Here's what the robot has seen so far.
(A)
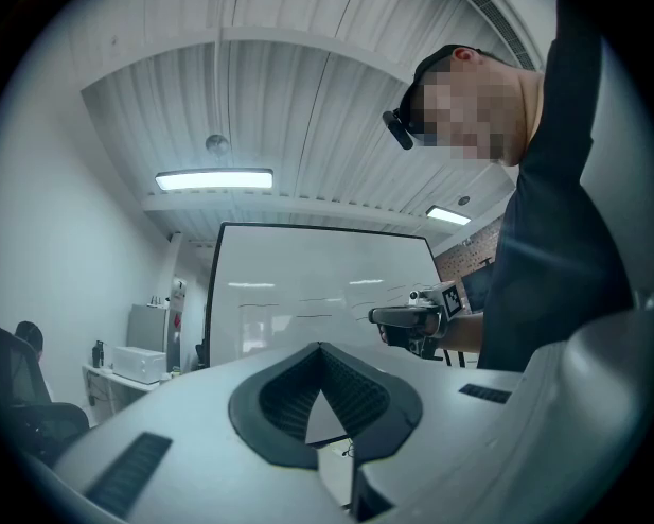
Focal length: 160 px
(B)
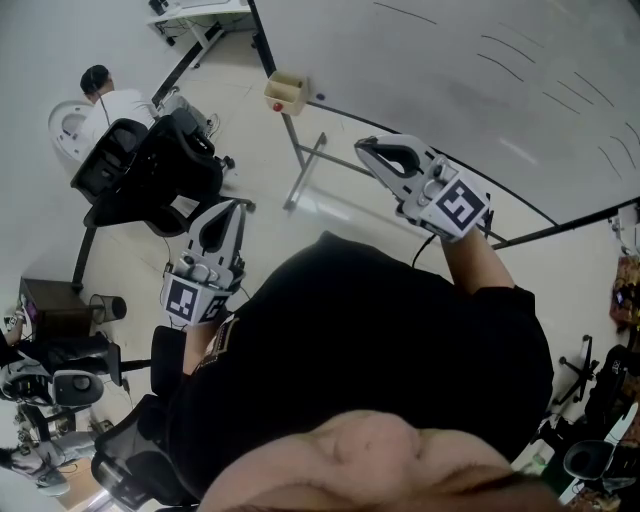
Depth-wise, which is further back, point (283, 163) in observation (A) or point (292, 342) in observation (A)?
point (283, 163) in observation (A)
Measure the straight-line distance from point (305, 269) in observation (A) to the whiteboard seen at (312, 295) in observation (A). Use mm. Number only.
114
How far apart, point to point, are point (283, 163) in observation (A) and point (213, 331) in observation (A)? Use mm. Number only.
1751
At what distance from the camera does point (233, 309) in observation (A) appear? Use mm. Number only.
512
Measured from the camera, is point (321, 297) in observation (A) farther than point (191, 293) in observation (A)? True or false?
false
